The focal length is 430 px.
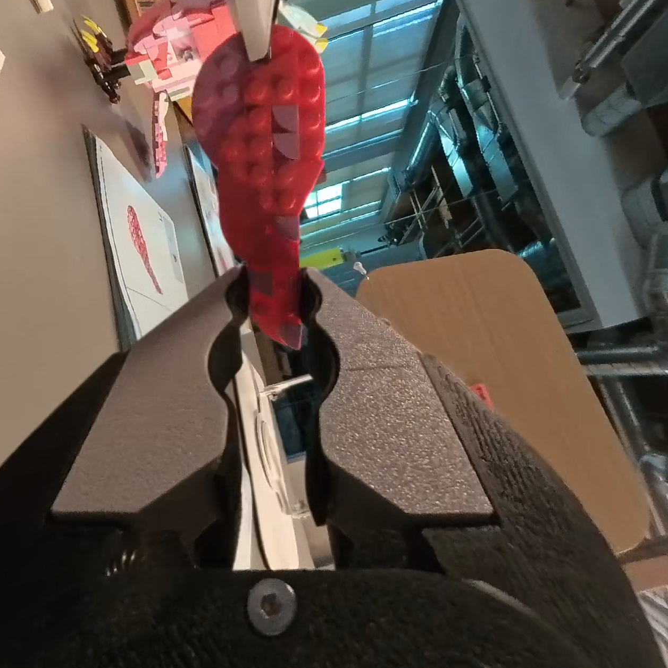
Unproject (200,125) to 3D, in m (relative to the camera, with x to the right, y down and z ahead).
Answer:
(-0.041, -0.062, 0.119)

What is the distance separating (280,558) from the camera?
0.41 meters

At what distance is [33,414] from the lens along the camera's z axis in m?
0.13

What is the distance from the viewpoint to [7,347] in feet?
0.41

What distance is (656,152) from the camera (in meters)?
2.96

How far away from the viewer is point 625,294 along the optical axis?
2878 millimetres

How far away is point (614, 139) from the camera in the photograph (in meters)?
2.96

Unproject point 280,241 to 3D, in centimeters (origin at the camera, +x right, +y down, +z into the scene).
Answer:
(-1.8, -2.8, 12.5)

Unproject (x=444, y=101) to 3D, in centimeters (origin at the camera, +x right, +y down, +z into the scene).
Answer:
(106.4, -240.9, 448.0)

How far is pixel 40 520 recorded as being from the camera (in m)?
0.06

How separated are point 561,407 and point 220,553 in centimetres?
41.5

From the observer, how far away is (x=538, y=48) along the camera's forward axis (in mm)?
3012

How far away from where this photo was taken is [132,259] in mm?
241

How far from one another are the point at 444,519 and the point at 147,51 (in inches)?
12.39
